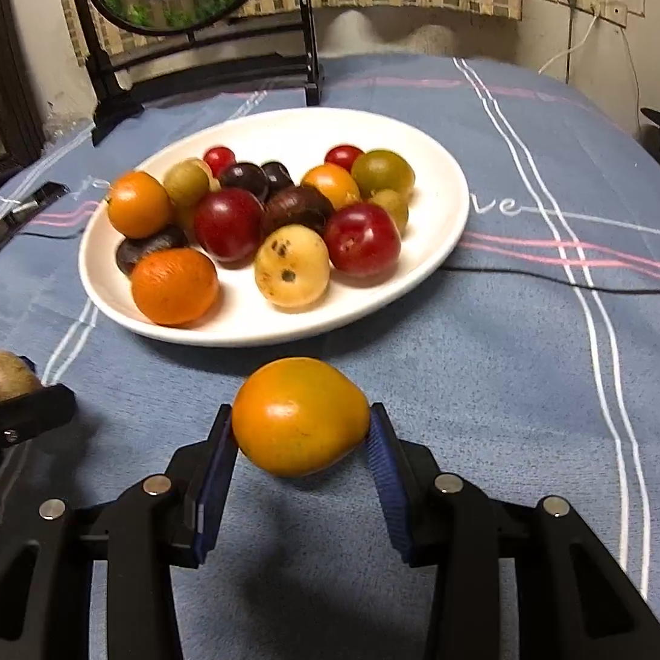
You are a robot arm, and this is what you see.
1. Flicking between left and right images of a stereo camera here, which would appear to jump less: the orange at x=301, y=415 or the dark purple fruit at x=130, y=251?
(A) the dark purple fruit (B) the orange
A
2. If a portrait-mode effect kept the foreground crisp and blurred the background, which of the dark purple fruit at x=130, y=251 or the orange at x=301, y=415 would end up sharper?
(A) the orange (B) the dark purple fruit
A
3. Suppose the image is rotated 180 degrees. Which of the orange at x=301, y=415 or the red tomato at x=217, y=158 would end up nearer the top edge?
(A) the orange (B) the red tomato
A
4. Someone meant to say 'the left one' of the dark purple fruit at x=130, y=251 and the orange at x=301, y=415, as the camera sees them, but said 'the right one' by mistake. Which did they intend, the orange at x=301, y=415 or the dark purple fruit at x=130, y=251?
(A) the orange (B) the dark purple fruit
B
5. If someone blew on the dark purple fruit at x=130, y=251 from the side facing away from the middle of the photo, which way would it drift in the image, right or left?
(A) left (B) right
B
